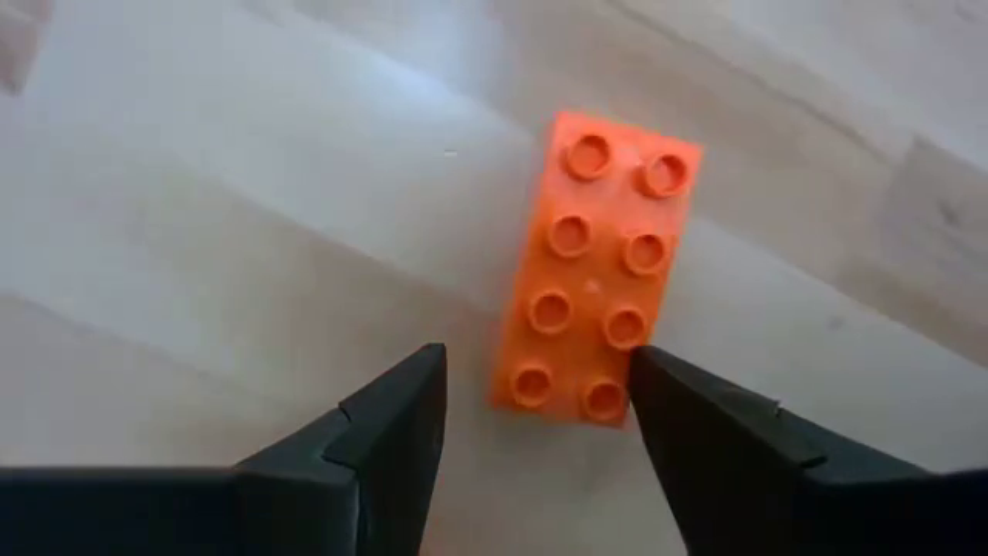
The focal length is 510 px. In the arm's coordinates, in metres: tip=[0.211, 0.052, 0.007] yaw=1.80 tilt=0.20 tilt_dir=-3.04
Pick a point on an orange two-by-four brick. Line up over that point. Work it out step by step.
Orange two-by-four brick: at (595, 271)
Where the gripper would land: (546, 366)
Error right in the image ~ 0.010 m
Error up in the image ~ 0.020 m
Image right, in the arm's axes = (cos(yaw), sin(yaw)) = (cos(1.80), sin(1.80)) = (-0.227, 0.974)
Image up, in the arm's axes = (-sin(yaw), cos(yaw)) = (-0.974, -0.227)
Move = error right * image right + error up * image up = 0.010 * (-0.227, 0.974) + 0.020 * (-0.974, -0.227) = (-0.022, 0.005) m
Target = tip + move = (0.211, 0.052) + (-0.022, 0.005) = (0.189, 0.057) m
Length of the move = sqrt((-0.022)**2 + 0.005**2) = 0.023 m
Already lined up (within 0.02 m)? 0.023 >= 0.02, so no
